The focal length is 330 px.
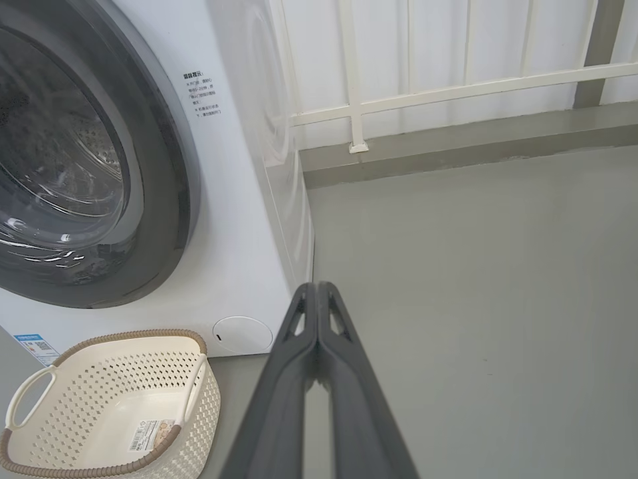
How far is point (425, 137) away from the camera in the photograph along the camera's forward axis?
45.50 inches

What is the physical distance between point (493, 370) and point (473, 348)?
0.045 meters

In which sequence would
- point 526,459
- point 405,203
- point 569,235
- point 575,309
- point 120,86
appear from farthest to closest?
point 405,203 > point 569,235 > point 575,309 > point 526,459 > point 120,86

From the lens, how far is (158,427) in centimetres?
52.8

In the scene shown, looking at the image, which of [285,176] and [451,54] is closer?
[285,176]

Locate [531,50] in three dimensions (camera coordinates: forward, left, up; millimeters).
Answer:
(1000, -658, 583)

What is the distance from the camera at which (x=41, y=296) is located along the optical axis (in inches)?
18.59

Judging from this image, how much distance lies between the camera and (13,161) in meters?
0.431

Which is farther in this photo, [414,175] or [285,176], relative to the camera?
[414,175]

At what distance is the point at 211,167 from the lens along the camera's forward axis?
384 millimetres

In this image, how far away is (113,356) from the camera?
551 millimetres

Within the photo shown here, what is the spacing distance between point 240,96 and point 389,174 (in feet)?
2.667

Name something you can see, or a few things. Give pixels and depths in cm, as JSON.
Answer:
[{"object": "basket", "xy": [101, 380], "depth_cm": 56.2}, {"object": "white railing", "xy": [484, 88], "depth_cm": 104.7}]

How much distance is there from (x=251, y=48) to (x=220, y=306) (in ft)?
1.248

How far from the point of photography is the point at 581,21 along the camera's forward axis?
97.0cm

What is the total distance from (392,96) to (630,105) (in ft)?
2.636

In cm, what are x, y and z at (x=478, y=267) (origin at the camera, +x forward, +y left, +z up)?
(70.2, -33.8, -6.0)

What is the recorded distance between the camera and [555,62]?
1.035 m
